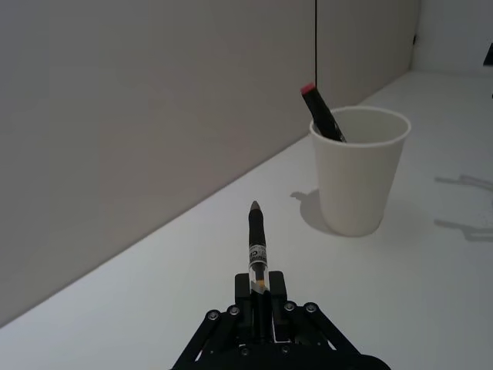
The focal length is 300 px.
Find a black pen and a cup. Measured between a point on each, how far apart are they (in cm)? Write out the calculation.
Black pen: pixel (257, 267), depth ≈ 17.5 cm
Cup: pixel (357, 169), depth ≈ 26.3 cm
Offset in the image plane ≈ 10.7 cm
Depth offset = 26.3 − 17.5 = 8.8 cm
Straight-line distance = √(offset in the image plane² + depth offset²) = √(10.7² + 8.8²) = 13.9 cm
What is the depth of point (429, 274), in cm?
26.3
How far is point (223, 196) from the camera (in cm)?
39.6
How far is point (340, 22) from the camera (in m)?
0.50
